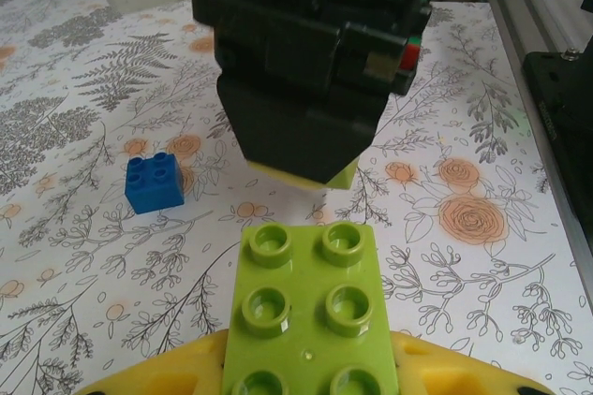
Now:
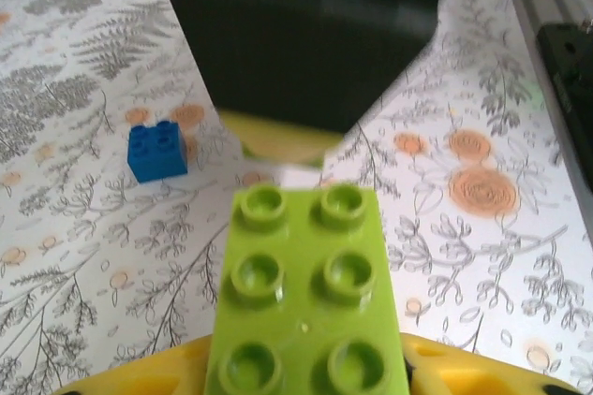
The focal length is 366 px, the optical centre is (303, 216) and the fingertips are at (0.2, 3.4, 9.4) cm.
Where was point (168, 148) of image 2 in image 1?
[164, 180]
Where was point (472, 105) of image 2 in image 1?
[461, 133]
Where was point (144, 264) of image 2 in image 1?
[140, 295]
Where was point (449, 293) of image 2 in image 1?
[439, 321]
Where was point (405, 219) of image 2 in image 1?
[396, 248]
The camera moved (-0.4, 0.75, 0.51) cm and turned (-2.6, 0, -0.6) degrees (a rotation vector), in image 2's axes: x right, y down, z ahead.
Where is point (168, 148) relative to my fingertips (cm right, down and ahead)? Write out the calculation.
Match in image 1: (164, 180)
Lens distortion: small
Without the rotation = (164, 180) rotated by (2.6, 0, 0.6) degrees = (164, 162)
Disparity in y = 162 - 148 = 14 px
Pixels from centre = 162 - 216 = -54 px
Depth = (focal length · move down - pixels from centre · move ahead) / disparity = (366 · 0.75 - (-54) · 0.51) / 14 = (274.5 - (-27.54)) / 14 = 302.04 / 14 = 21.6 cm
Right of the camera = (x - centre x) · depth / focal length = (168 - 303) · 21.6 / 366 = -8.0 cm
Down from the camera = (y - centre y) · depth / focal length = (148 - 216) · 21.6 / 366 = -4.0 cm
From the fingertips = (right, down, depth) - fingertips = (-8.0, -4.0, 21.6) - (0.2, 3.4, 9.4) = (-8.2, -7.4, 12.2) cm
Is that point where the fingertips would close? no
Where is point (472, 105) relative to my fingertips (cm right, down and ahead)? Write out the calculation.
Match in image 1: (461, 133)
Lens distortion: small
Without the rotation = (461, 133) rotated by (2.6, 0, 0.6) degrees = (464, 117)
Disparity in y = 117 - 105 = 12 px
Pixels from centre = 117 - 216 = -99 px
Depth = (focal length · move down - pixels from centre · move ahead) / disparity = (366 · 0.75 - (-99) · 0.51) / 12 = (274.5 - (-50.49)) / 12 = 324.99 / 12 = 27.1 cm
Right of the camera ≈ 12.6 cm
Down from the camera ≈ -8.3 cm
From the fingertips = (right, down, depth) - fingertips = (12.6, -8.3, 27.1) - (0.2, 3.4, 9.4) = (12.4, -11.7, 17.7) cm
Is that point where the fingertips would close? no
